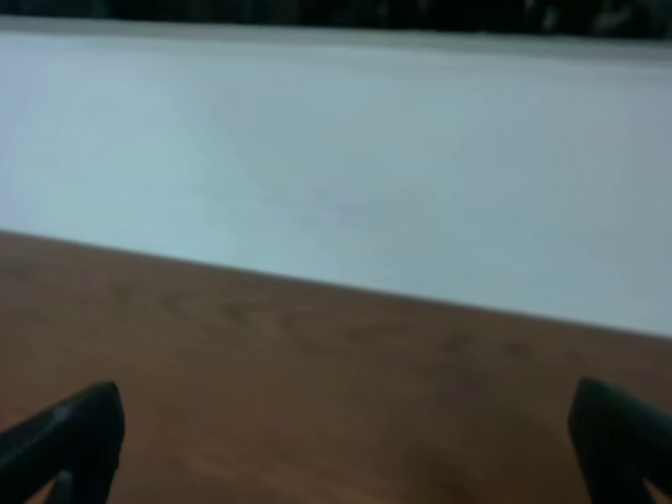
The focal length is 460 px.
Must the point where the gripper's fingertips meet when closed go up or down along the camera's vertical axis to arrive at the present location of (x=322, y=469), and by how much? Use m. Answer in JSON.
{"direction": "down", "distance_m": 0.200}

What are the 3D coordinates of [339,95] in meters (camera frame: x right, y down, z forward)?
(0.005, -0.202, 0.587)

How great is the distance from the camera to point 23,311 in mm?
697

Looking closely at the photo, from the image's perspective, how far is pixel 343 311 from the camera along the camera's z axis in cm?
70.0

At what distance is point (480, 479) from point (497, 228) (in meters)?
0.320

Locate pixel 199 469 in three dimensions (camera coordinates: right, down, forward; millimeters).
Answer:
(-146, 233, 488)

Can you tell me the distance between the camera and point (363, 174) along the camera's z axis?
63.6 centimetres

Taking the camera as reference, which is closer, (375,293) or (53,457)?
(53,457)

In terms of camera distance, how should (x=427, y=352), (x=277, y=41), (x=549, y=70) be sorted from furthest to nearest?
(x=427, y=352), (x=277, y=41), (x=549, y=70)

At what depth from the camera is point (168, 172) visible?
0.722 m

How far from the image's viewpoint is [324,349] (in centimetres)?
63.3

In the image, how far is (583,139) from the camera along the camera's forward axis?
21.15 inches

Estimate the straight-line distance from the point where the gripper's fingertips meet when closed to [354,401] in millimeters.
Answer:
490

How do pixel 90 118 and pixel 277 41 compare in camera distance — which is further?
pixel 90 118

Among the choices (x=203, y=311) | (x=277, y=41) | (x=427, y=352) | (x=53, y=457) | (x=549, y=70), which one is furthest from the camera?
(x=203, y=311)

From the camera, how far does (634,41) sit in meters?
0.506

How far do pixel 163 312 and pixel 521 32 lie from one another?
624 mm

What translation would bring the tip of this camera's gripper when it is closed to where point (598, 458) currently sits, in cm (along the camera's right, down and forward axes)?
(4.9, 0.5, -1.0)

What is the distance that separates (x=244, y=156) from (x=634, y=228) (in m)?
0.542

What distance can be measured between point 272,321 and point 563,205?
1.430 ft

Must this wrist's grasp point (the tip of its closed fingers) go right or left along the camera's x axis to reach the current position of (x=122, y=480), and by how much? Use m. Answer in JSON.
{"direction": "left", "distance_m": 0.225}

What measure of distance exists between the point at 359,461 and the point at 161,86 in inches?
22.01

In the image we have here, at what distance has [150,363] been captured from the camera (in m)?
0.611

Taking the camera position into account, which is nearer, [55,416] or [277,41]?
[55,416]

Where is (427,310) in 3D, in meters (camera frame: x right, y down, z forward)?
(0.142, 0.090, 0.700)

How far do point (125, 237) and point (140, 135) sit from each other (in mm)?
214

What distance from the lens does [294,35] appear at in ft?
1.875
